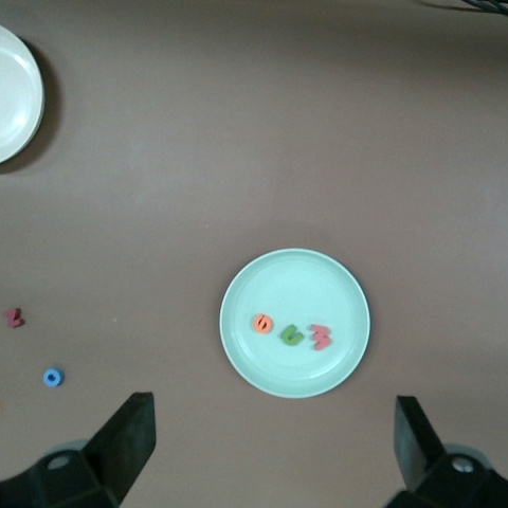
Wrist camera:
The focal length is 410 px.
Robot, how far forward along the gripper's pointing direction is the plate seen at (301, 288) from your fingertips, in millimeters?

391 mm

